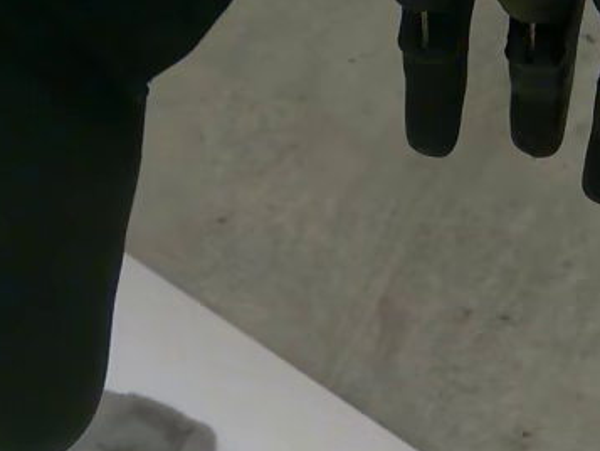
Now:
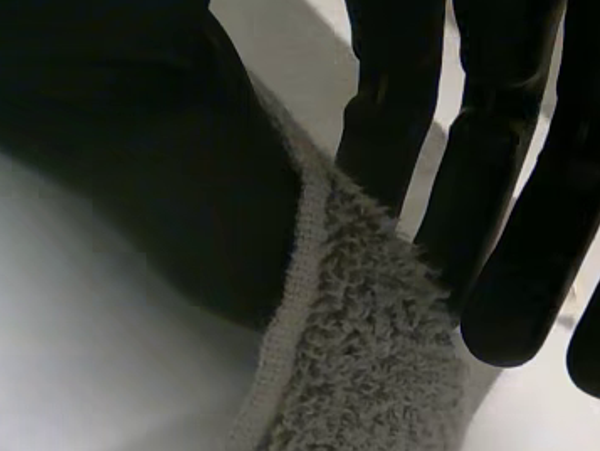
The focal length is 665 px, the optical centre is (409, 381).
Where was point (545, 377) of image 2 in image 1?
out of view
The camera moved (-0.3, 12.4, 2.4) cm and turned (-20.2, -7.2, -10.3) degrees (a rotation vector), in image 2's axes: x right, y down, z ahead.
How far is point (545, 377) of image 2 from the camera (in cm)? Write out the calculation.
Match in image 1: out of view, so can't triangulate
Depth by eye ≈ 32.8 cm
